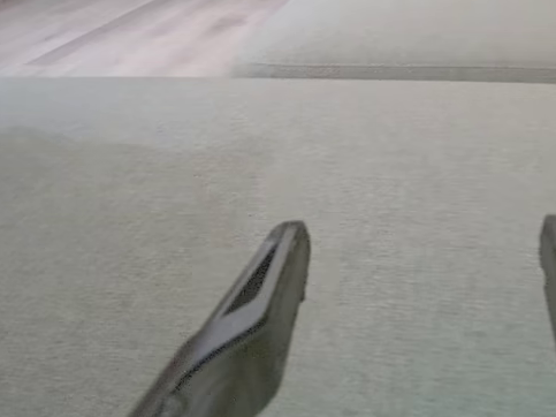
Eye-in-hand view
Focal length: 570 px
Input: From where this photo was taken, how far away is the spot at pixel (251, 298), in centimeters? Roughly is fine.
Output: Roughly 9 centimeters from the viewpoint.
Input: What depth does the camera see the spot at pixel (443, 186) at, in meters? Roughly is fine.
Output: That's 0.30 meters.
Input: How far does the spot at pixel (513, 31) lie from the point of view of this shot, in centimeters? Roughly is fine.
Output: It's 63 centimeters away.
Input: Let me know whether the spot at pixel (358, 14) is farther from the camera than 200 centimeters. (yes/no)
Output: No.
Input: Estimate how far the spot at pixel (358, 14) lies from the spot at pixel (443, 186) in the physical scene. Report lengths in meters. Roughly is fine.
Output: 0.49 meters or so.
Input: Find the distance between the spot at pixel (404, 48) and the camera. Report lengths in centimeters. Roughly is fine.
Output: Somewhere near 64 centimeters.
